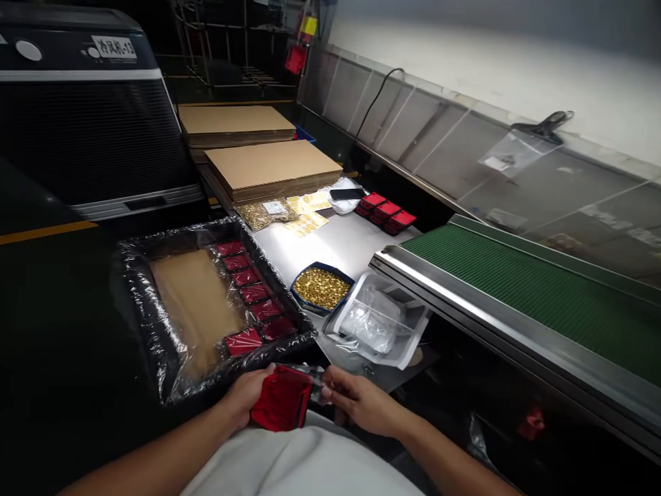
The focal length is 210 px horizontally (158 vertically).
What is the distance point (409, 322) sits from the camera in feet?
2.278

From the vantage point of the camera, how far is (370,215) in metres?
0.949

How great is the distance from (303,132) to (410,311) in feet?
4.097

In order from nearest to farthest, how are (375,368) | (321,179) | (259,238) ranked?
1. (375,368)
2. (259,238)
3. (321,179)

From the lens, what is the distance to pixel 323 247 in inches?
34.24

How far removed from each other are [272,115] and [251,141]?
0.713ft

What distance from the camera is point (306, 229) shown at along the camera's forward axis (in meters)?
0.866

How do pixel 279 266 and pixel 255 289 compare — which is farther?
pixel 279 266

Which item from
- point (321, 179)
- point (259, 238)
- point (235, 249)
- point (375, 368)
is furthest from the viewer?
point (321, 179)

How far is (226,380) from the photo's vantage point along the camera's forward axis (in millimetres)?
417

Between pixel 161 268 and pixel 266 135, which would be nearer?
pixel 161 268

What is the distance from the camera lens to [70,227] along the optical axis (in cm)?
94.7

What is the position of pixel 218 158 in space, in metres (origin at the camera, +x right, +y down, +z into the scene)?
(-2.693, -2.909, 4.747)

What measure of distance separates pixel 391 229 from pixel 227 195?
68.5 cm

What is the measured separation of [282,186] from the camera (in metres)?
0.846

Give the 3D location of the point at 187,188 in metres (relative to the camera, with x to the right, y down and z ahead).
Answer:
(-0.739, -0.414, 0.987)

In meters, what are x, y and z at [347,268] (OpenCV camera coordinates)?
(0.057, 0.101, 0.826)

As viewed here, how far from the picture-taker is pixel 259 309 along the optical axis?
24.93 inches

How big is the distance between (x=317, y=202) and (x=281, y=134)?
50.9 centimetres

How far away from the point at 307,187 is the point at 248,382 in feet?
2.811

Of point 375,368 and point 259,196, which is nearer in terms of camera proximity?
point 375,368

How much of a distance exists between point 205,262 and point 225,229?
0.179 meters

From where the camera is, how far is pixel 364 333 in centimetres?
62.7
